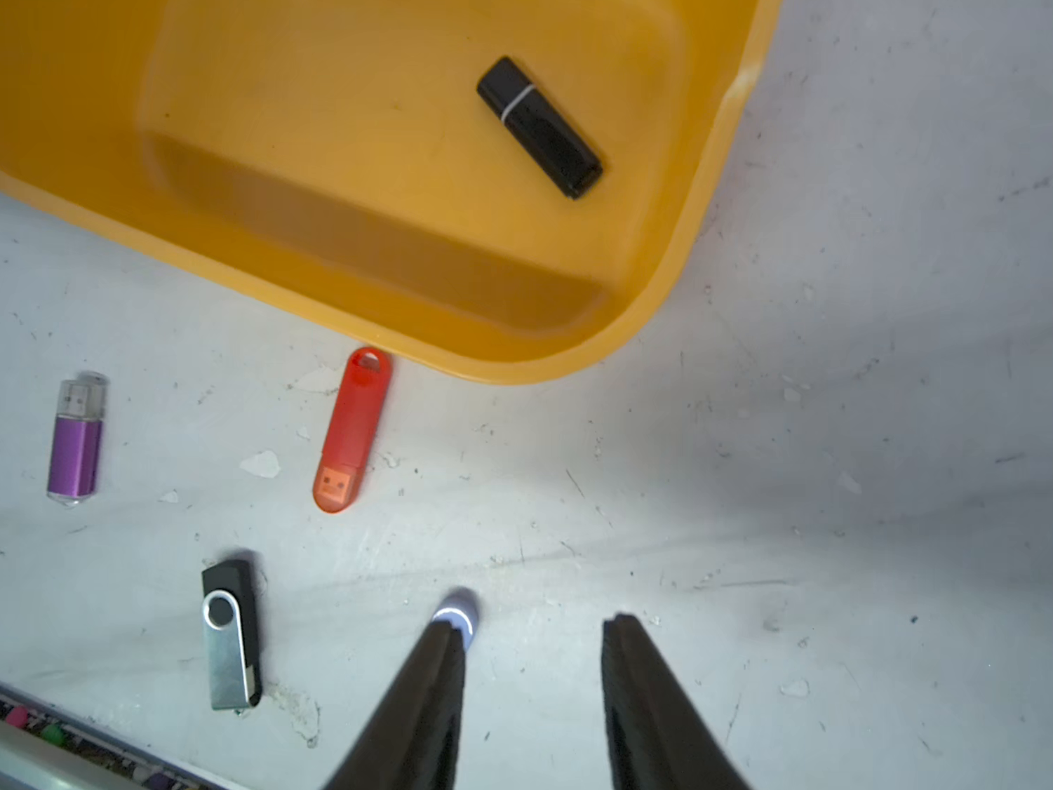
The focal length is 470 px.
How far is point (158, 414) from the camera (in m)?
0.211
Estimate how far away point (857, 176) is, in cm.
17.6
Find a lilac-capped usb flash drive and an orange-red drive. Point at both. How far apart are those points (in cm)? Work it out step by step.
Lilac-capped usb flash drive: at (80, 414), depth ≈ 20.8 cm
Orange-red drive: at (351, 431), depth ≈ 19.0 cm
Offset across the image ≈ 12.7 cm
Depth offset = 20.8 − 19.0 = 1.8 cm
Straight-line distance = √(offset across the image² + depth offset²) = √(12.7² + 1.8²) = 12.8 cm
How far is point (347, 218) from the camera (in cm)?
19.7
